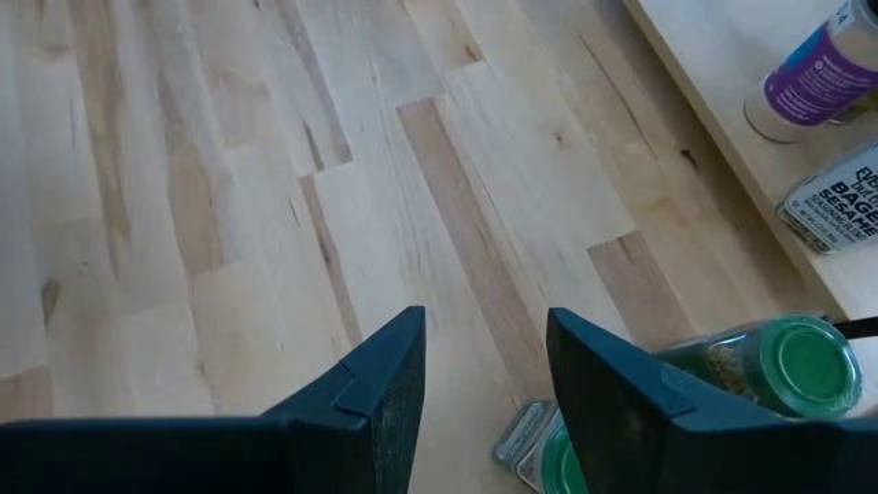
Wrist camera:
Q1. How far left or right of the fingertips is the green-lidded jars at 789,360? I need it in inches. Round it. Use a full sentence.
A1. With respect to the gripper tips, the lateral displacement of the green-lidded jars at 789,360 is 5 in right.

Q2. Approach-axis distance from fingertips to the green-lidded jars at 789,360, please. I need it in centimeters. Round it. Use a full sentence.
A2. The along-axis distance from the fingertips to the green-lidded jars at 789,360 works out to 7 cm.

